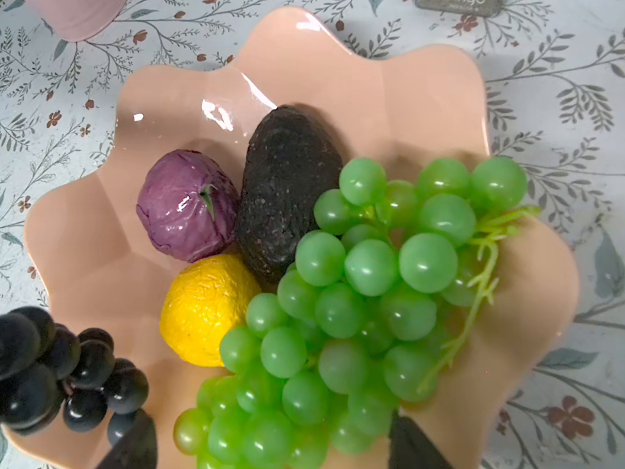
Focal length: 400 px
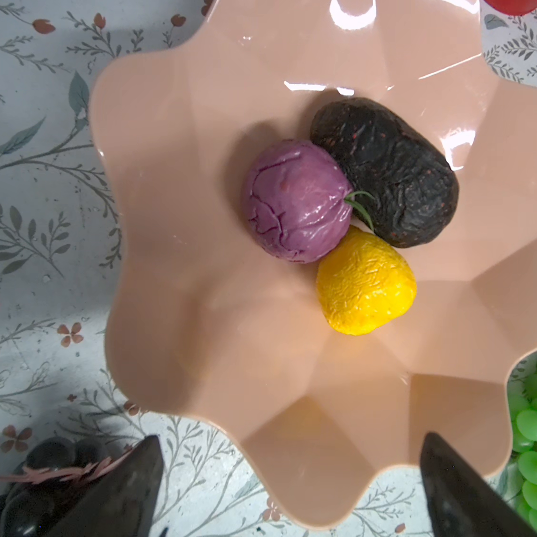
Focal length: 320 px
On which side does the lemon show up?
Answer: right
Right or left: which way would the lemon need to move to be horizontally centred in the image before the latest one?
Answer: right
